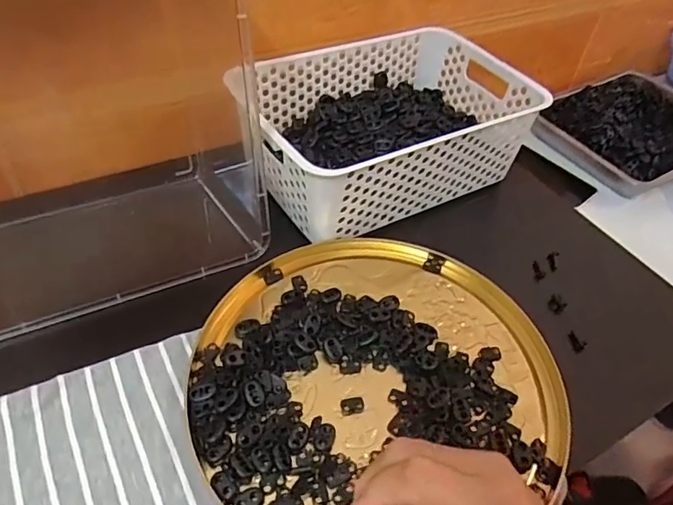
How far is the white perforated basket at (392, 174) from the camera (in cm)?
58.8
